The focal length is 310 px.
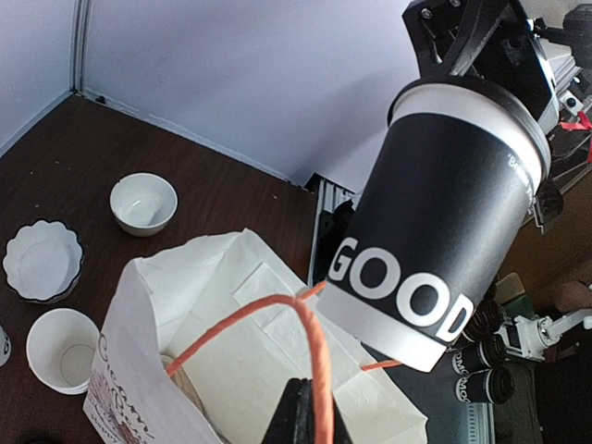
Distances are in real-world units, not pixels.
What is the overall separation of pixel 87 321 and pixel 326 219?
55.6 centimetres

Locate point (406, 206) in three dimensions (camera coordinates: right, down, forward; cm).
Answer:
(3.7, -0.9, 10.8)

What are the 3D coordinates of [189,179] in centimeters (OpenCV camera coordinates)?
(-24.3, -10.8, 61.9)

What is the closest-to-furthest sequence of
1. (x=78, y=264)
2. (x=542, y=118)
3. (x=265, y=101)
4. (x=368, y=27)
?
(x=542, y=118), (x=78, y=264), (x=368, y=27), (x=265, y=101)

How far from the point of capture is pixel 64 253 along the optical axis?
0.40 metres

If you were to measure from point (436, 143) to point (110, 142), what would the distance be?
681 mm

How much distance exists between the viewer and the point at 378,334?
0.10 metres

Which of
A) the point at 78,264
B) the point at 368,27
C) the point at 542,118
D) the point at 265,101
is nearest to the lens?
the point at 542,118

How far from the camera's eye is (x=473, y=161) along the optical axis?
10.1 centimetres

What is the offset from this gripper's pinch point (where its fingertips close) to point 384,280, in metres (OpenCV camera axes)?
(0.027, -0.036, 0.013)

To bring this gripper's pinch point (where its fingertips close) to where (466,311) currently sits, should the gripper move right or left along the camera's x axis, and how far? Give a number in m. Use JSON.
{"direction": "right", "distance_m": 0.061}

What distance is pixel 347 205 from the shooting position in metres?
0.56

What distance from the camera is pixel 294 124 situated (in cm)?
71.1

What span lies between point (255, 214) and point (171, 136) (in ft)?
0.93

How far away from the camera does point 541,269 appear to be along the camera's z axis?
1774mm

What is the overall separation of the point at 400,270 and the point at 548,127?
0.528 feet

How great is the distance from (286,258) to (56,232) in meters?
0.43

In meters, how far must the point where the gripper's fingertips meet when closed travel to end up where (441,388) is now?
0.67

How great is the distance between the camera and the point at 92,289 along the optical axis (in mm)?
405

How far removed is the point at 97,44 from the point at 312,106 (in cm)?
56.5

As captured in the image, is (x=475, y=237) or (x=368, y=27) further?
(x=368, y=27)

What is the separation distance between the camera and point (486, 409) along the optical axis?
0.62m

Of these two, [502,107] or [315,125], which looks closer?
[502,107]

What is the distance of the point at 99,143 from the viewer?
0.56 meters

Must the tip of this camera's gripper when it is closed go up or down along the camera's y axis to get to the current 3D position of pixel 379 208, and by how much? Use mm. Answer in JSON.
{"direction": "up", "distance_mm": 62}

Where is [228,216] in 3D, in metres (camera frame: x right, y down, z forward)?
(-0.154, -0.029, 0.613)

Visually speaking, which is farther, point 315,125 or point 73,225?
point 315,125
